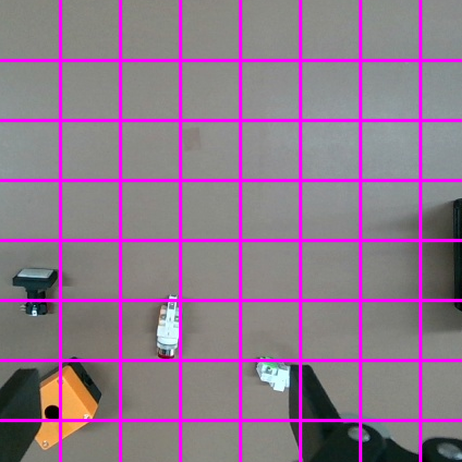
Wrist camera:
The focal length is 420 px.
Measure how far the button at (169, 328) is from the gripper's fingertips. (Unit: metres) 0.401 m
